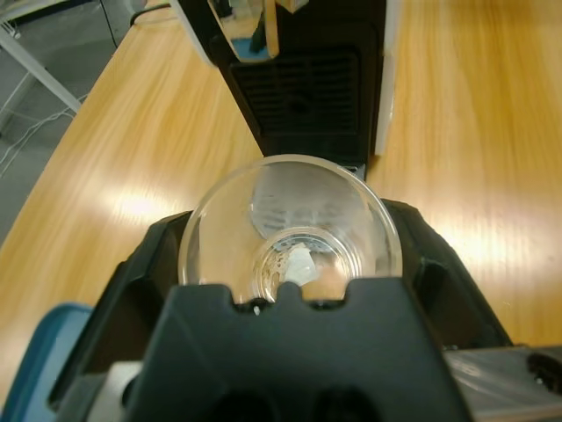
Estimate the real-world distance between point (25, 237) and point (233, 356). 38.7 cm
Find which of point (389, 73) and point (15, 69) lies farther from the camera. Point (15, 69)
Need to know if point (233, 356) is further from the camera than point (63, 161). No
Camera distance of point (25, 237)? 29.7 cm
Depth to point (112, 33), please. 204.6 cm
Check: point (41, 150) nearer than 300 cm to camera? Yes
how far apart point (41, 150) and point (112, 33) 112.1 cm
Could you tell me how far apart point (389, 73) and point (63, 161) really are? 39.4 cm
